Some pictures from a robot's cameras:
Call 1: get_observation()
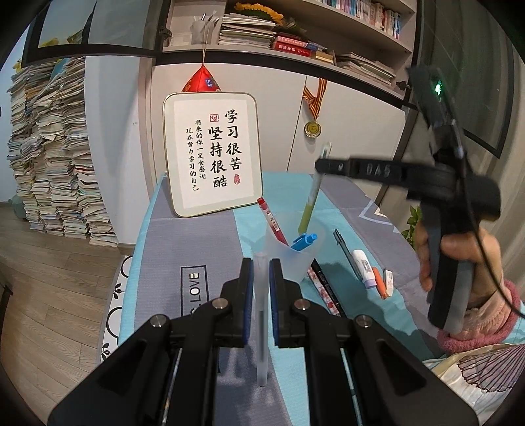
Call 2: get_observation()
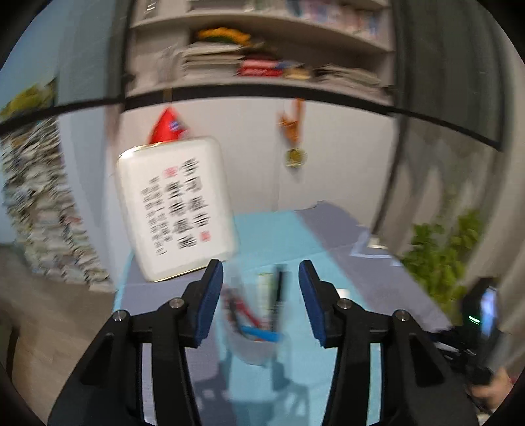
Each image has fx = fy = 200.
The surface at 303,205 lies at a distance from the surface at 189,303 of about 72.8 cm.
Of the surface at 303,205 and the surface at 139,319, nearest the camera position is the surface at 139,319.
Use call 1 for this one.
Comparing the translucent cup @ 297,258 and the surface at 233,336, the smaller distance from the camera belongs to the surface at 233,336.
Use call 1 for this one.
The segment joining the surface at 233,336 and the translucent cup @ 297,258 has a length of 17.2 cm.
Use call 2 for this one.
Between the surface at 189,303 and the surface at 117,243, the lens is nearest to the surface at 189,303.
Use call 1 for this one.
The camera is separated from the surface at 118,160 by 55.6 cm.
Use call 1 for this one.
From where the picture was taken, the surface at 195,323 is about 6.4 cm away.
